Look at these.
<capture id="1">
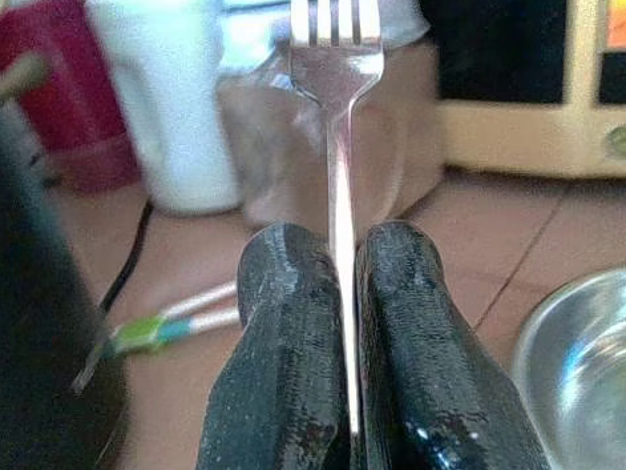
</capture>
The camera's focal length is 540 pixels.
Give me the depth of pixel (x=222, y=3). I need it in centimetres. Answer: 33.2cm
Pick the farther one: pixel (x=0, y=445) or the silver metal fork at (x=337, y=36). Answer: pixel (x=0, y=445)
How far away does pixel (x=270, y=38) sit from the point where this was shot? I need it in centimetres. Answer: 29.0cm
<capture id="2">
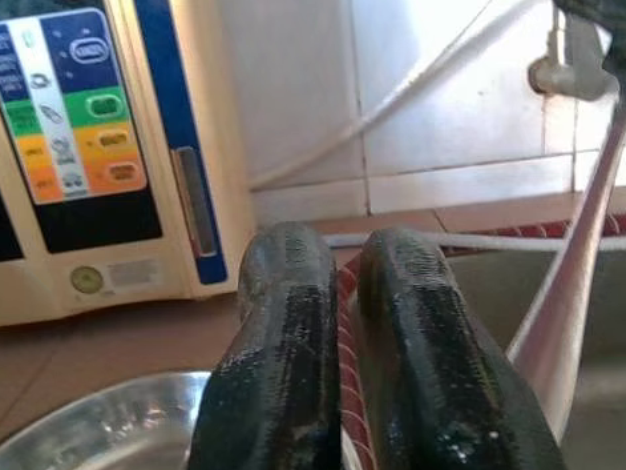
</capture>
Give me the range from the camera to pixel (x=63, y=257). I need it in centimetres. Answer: 32.7cm
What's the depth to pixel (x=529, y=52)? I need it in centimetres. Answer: 46.0cm
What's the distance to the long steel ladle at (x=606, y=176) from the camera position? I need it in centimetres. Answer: 16.0cm
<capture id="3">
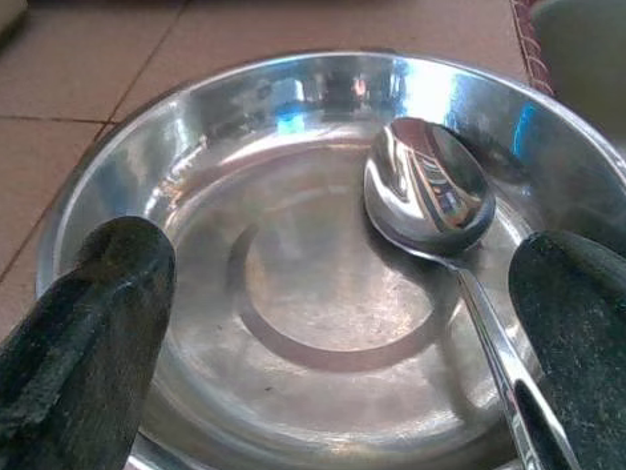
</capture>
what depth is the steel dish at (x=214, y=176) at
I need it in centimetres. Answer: 19.7cm
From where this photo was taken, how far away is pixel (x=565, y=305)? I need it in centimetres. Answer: 8.5cm
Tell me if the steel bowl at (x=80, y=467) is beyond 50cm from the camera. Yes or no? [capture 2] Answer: no
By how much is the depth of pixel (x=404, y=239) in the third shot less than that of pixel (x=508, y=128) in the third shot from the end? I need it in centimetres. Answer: 16.7cm
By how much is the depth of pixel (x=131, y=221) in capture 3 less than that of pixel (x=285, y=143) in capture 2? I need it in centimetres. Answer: 38.1cm
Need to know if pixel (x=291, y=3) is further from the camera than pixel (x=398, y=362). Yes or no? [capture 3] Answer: yes
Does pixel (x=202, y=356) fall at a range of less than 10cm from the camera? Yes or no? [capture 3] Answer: no
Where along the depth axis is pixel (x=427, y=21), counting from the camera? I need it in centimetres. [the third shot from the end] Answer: 33.9cm
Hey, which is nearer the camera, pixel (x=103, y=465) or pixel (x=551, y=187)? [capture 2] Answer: pixel (x=103, y=465)
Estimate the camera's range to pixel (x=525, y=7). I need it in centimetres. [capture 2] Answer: 44.6cm
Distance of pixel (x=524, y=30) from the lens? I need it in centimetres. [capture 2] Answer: 45.3cm
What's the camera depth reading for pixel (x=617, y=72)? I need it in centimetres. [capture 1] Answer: 29.0cm
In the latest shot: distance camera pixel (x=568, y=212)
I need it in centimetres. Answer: 17.0cm
